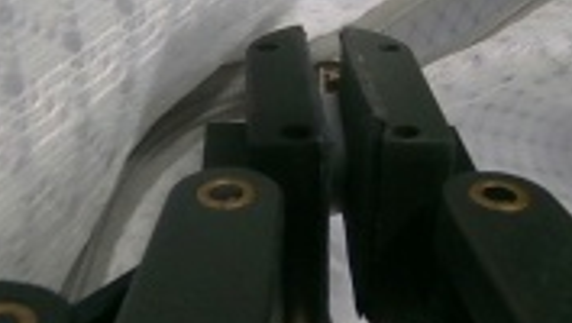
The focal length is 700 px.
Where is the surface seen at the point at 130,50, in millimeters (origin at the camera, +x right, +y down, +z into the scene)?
(-26, -19, 116)

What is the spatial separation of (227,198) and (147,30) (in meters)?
0.049

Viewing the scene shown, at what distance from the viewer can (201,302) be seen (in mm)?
62

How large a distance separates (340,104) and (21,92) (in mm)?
49

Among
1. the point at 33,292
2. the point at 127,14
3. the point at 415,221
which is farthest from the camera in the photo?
the point at 127,14

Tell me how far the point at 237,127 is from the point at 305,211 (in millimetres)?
17

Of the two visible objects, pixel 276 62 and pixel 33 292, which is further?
pixel 276 62

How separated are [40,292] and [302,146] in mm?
34

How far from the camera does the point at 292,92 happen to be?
0.315 ft

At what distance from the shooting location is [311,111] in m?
0.091

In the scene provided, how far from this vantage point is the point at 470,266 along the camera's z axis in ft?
0.228

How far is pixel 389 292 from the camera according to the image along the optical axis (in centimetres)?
9.0

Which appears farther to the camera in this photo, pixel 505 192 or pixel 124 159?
pixel 124 159

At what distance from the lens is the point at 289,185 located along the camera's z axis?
87mm

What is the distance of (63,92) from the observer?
0.109 m

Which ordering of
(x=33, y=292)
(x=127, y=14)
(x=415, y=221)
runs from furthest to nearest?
(x=127, y=14)
(x=415, y=221)
(x=33, y=292)

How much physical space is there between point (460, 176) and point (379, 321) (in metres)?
0.023

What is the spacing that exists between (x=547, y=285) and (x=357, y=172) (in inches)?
1.31

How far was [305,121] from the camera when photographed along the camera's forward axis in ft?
0.292

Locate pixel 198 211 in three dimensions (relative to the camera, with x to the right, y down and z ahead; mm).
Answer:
(-9, 5, 75)

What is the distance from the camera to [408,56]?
102 millimetres

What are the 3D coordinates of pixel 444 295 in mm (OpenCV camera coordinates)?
(17, 15, 79)

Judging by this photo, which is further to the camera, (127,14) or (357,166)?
(127,14)
